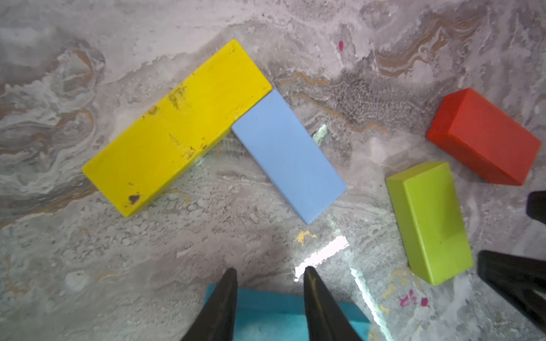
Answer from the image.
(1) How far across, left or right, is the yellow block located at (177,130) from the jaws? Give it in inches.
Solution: 1.7 in left.
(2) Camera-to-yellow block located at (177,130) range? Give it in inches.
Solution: 3.5 in.
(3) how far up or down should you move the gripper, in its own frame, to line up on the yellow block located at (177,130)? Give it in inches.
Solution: 2.5 in up.
